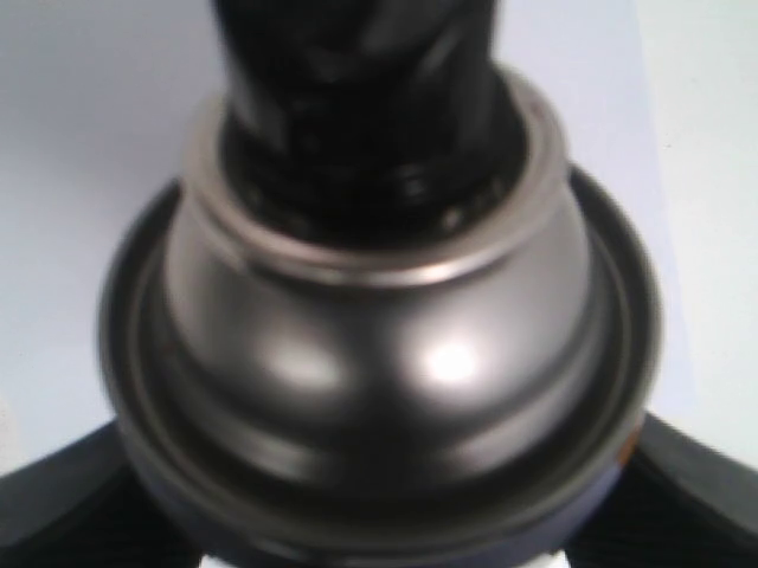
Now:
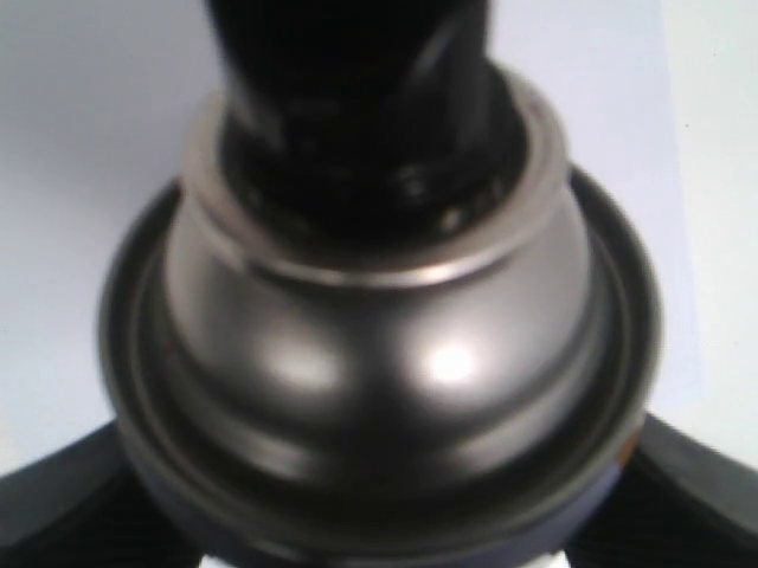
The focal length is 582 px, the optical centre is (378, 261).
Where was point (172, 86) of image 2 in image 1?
[174, 96]
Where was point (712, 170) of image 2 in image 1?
[704, 176]
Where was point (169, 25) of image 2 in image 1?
[172, 36]
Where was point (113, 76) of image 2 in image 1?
[116, 86]
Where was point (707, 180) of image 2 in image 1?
[699, 185]
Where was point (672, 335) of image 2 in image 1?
[666, 337]
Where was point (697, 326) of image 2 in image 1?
[690, 328]
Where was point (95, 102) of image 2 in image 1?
[99, 111]
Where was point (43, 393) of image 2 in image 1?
[47, 396]
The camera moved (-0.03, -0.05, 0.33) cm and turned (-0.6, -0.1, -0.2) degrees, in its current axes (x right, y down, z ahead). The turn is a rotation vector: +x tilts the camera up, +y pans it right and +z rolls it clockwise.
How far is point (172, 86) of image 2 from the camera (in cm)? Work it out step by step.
In image 1: (174, 96)
Lens distortion: small
Corrected for the turn = (174, 96) rotated by (0.6, 0.1, 0.2) degrees = (175, 89)
Disparity in x = 175 - 172 = 3 px, too small to triangulate
Depth by eye: about 15.9 cm
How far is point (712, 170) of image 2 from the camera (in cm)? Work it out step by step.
In image 1: (704, 176)
Lens distortion: small
Corrected for the turn = (704, 176) rotated by (0.6, 0.1, 0.2) degrees = (706, 171)
Disparity in x = 706 - 712 = -6 px, too small to triangulate
Depth by eye: about 20.1 cm
